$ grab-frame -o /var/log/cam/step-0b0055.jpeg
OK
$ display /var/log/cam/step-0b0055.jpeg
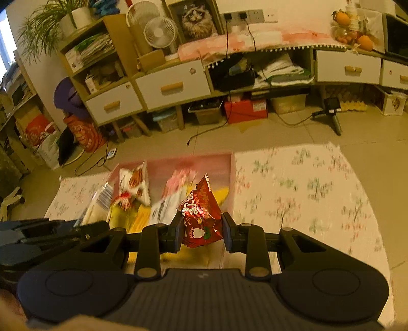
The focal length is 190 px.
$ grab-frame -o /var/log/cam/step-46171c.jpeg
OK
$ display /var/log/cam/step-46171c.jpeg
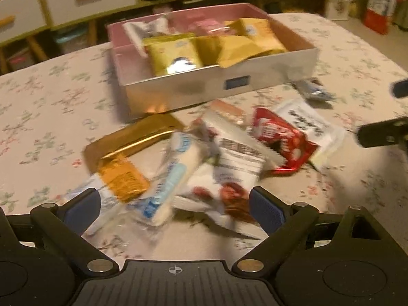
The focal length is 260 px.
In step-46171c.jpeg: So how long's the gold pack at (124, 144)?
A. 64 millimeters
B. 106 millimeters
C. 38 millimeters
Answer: B. 106 millimeters
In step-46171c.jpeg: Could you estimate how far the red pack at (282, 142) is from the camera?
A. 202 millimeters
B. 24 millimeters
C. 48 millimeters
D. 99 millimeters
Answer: A. 202 millimeters
